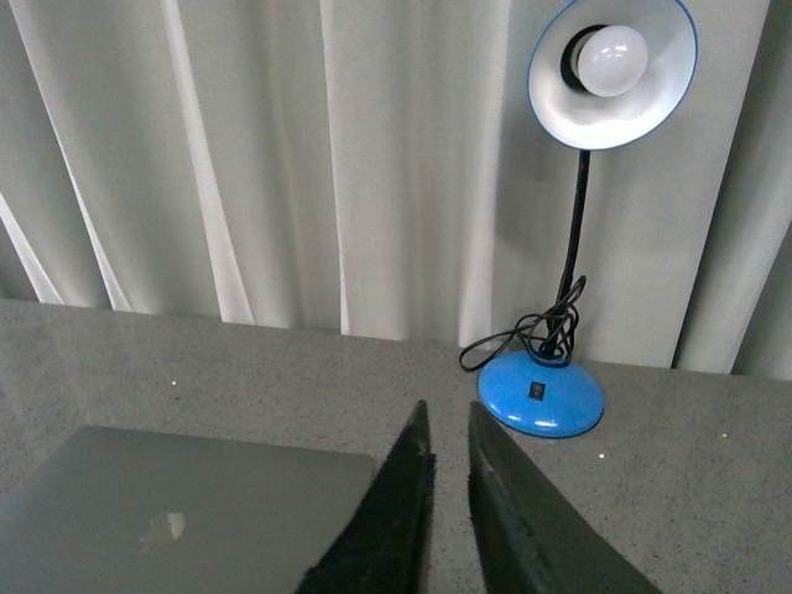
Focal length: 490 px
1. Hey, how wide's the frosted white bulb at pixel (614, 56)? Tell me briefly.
About 0.047 m.
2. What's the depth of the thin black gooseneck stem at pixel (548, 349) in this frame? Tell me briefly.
Roughly 0.572 m from the viewpoint.
